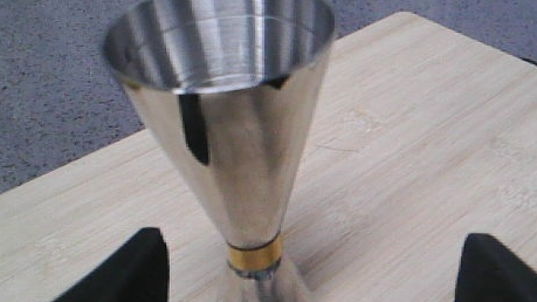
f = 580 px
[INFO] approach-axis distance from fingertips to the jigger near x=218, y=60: 2.9 centimetres
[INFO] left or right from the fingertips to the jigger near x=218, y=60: left
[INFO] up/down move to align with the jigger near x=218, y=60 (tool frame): up 3.6 centimetres
